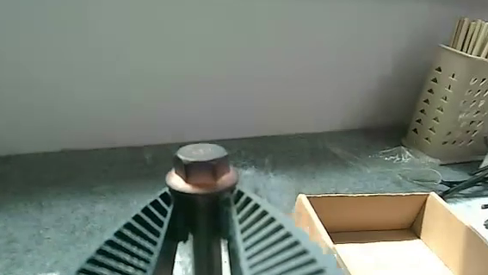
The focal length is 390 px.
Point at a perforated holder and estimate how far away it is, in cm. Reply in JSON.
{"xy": [454, 108], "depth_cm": 52.9}
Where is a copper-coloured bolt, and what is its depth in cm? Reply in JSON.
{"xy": [201, 167], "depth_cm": 11.5}
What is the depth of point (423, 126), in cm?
57.4
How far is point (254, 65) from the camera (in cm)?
51.7
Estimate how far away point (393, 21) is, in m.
0.559
